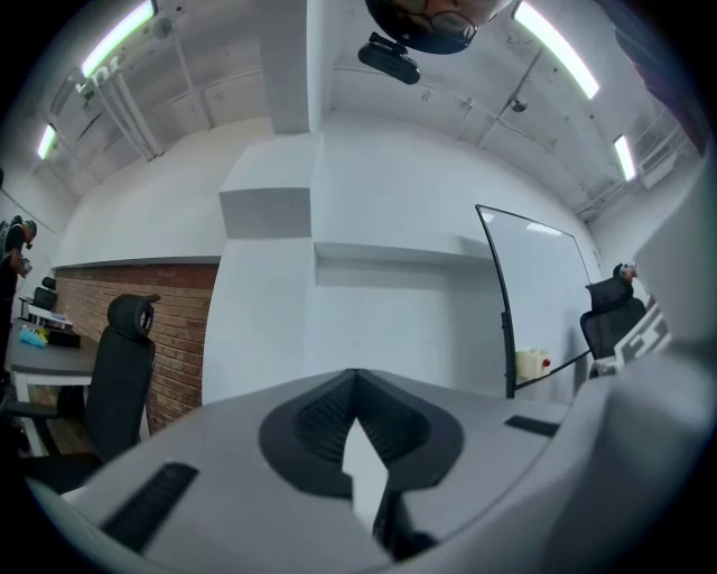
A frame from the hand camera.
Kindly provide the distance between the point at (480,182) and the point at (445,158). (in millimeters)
357

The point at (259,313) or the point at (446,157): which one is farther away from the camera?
point at (446,157)

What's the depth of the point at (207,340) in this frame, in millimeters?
500

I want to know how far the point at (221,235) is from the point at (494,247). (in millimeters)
1347

